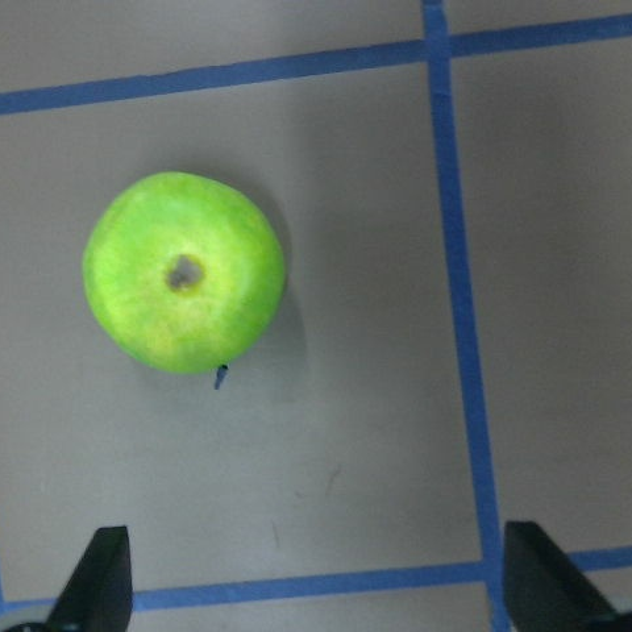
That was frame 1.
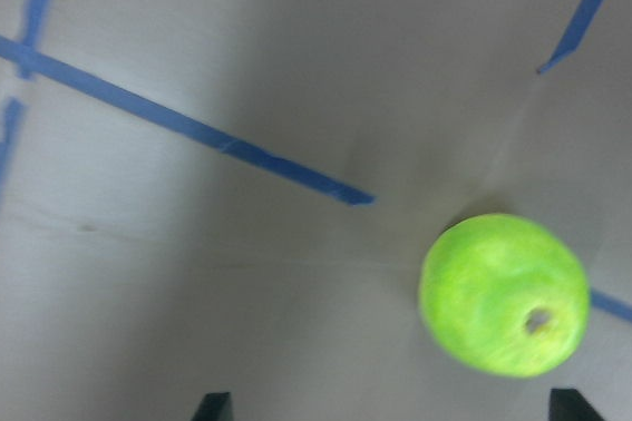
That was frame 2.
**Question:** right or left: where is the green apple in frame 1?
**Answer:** left

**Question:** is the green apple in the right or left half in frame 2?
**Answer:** right

